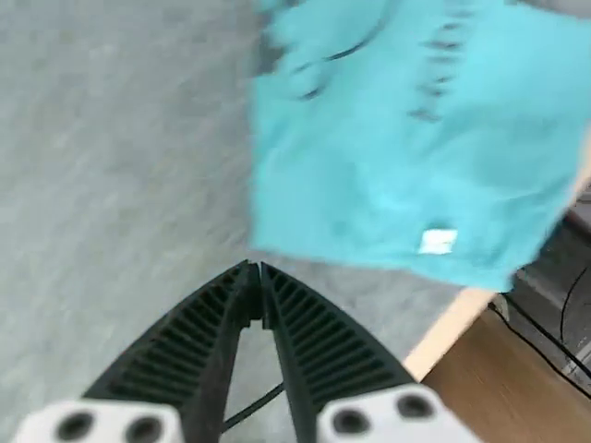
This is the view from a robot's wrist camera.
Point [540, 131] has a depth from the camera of 21.3 cm.
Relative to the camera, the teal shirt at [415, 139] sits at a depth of 21.3 cm.
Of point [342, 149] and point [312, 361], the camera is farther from point [342, 149].
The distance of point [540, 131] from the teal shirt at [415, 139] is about 6.4 cm.
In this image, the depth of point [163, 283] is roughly 25.7 cm.
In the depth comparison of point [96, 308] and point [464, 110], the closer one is point [464, 110].
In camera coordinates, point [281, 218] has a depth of 23.0 cm.
